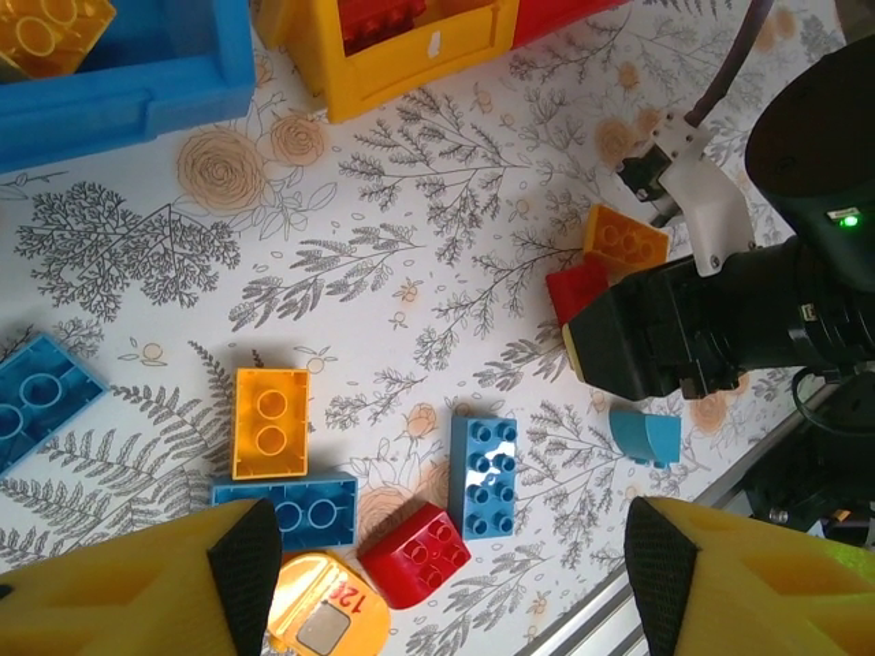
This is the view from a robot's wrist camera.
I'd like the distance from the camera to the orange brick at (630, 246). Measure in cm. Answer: about 34.2 centimetres
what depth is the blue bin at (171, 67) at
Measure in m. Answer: about 0.195 metres
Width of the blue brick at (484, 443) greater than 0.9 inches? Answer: yes
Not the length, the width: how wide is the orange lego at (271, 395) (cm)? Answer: about 3.0 centimetres
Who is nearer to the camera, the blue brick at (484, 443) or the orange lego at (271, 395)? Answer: the orange lego
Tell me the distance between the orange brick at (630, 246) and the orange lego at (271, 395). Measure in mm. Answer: about 238 millimetres
